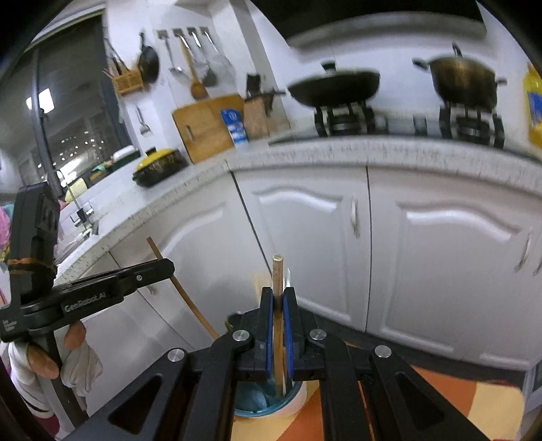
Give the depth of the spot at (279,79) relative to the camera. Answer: 34.5 inches
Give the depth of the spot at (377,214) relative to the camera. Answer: 17.1 inches
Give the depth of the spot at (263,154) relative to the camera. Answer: 20.3 inches
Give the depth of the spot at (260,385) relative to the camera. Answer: 8.7 inches
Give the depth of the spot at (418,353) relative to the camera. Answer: 22.4 inches
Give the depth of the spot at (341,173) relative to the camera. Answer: 17.0 inches
